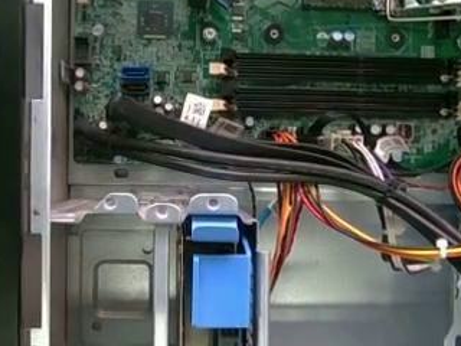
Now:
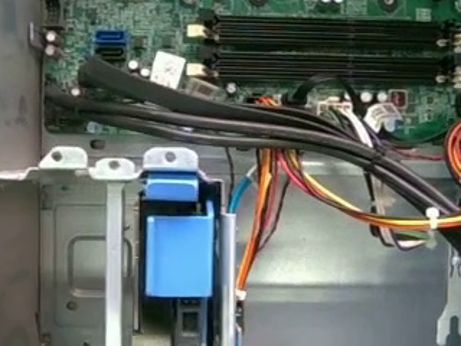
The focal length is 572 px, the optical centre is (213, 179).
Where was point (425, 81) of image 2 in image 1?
[430, 114]
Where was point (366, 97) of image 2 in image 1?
[376, 130]
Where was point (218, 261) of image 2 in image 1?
[254, 295]
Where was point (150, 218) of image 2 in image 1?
[195, 257]
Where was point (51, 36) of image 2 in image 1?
[80, 73]
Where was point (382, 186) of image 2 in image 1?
[393, 217]
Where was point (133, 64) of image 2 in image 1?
[157, 98]
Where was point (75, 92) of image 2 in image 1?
[103, 126]
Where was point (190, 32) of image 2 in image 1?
[212, 70]
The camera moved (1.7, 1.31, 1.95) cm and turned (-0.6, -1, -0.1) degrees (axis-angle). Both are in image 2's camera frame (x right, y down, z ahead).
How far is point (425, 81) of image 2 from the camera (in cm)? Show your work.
In image 1: (430, 114)
Lens distortion: small
With the camera's turn undone = (430, 114) rotated by (0.6, 1, 0.1) degrees = (442, 108)
Parallax in y = 108 − 81 = 27 px
Pixels from centre = 108 − 179 = -71 px
Depth = (focal length × move down − pixels from centre × move ahead) ÷ parallax = (572 × 1.31 − (-71) × 1.95) ÷ 27 = (749.32 − (-138.45)) ÷ 27 = 887.77 ÷ 27 = 32.9 cm
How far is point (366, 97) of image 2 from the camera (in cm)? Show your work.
In image 1: (376, 130)
Lens distortion: small
With the camera's turn undone = (376, 130) rotated by (0.6, 1, 0.1) degrees = (387, 124)
Parallax in y = 124 − 97 = 27 px
Pixels from centre = 124 − 179 = -55 px
Depth = (focal length × move down − pixels from centre × move ahead) ÷ parallax = (572 × 1.31 − (-55) × 1.95) ÷ 27 = (749.32 − (-107.25)) ÷ 27 = 856.57 ÷ 27 = 31.7 cm
